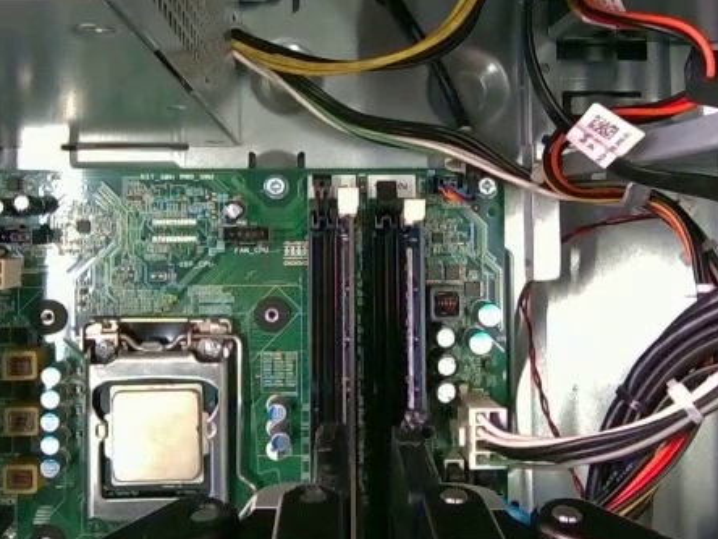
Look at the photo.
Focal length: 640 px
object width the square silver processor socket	0.031 metres
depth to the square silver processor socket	0.210 metres
